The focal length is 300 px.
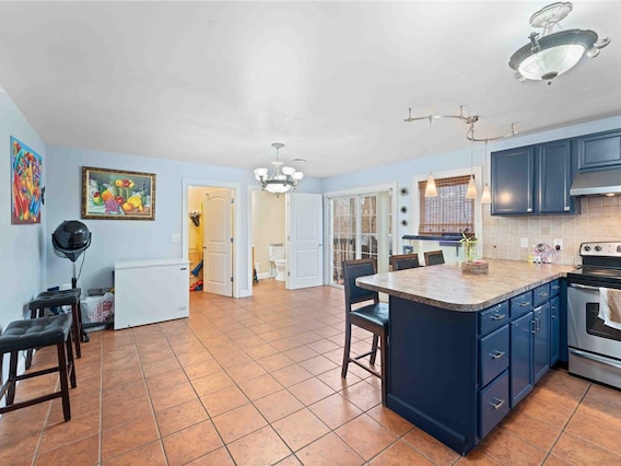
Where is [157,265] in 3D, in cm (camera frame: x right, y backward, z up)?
(-203, -408, -43)

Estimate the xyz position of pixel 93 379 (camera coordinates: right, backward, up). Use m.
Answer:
(-1.85, -2.63, -1.25)

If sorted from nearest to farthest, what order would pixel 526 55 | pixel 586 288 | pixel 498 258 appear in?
pixel 526 55 → pixel 586 288 → pixel 498 258

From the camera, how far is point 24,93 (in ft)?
7.91

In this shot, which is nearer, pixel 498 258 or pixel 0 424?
pixel 0 424

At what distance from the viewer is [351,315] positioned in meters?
2.49

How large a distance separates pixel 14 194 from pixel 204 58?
204cm

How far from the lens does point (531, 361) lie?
7.18 ft

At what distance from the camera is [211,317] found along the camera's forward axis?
4.32 metres

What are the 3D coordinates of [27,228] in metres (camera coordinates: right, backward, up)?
(-2.79, -3.06, 0.05)

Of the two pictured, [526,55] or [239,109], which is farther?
[239,109]

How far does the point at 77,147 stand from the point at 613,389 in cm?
617

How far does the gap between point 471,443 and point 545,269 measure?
1.92 meters

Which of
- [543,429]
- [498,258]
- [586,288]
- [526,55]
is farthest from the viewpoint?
[498,258]

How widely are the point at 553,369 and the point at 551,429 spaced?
1036mm

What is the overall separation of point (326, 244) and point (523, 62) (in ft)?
17.1

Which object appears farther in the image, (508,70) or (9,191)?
(9,191)

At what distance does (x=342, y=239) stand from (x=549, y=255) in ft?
11.6

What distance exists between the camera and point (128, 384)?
253 cm

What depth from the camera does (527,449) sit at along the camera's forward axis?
5.66ft

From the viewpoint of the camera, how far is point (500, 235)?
3662 mm

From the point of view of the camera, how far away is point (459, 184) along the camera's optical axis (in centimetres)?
407

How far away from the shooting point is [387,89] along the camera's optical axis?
225 cm
